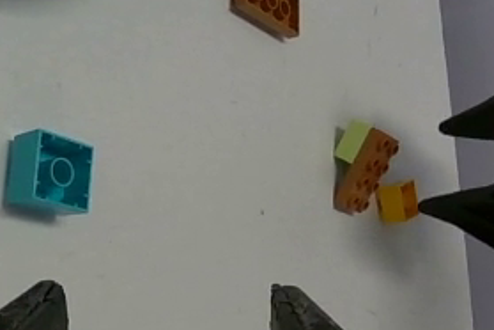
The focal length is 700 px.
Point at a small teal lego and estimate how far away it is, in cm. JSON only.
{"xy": [48, 172], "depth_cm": 30.6}
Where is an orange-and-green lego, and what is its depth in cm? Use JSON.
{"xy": [365, 165], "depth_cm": 52.8}
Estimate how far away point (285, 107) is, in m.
0.50
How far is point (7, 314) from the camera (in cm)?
12.2
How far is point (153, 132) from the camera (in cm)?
39.0
